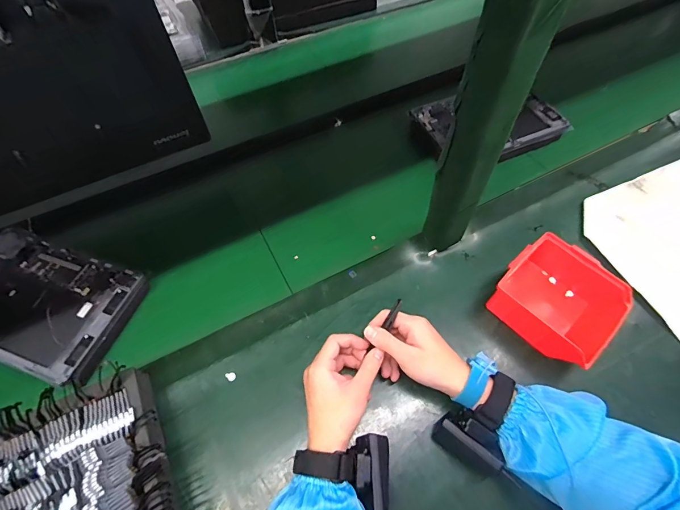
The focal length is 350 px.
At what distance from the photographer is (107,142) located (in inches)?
19.28

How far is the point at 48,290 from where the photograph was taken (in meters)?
0.50

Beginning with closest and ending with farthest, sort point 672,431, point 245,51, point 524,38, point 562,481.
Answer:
point 524,38 → point 562,481 → point 672,431 → point 245,51

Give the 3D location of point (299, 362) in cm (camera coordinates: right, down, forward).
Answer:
(-5.3, 14.1, 45.6)

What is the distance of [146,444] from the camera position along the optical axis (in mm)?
373

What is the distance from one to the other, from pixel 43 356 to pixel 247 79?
733 millimetres

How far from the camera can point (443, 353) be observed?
395 millimetres

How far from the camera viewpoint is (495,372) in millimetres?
391

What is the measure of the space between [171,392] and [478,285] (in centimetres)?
43.0

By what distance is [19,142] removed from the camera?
447 millimetres

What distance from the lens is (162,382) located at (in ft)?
1.43

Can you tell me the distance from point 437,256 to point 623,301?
237 mm

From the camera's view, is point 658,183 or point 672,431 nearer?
point 672,431

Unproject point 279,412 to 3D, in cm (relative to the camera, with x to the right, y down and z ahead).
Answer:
(-7.4, 19.4, 43.0)

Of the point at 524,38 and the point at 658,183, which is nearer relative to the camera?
the point at 524,38

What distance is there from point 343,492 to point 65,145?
54.4 centimetres

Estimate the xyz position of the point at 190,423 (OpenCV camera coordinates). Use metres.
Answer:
(-0.180, 0.203, 0.420)

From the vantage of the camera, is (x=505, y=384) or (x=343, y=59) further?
(x=343, y=59)

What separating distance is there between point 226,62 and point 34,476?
861mm

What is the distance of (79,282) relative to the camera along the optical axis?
500 millimetres

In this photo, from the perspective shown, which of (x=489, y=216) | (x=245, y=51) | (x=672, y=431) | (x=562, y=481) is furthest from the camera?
(x=245, y=51)

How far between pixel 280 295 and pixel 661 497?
0.45 meters

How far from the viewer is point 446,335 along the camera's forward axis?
474 millimetres
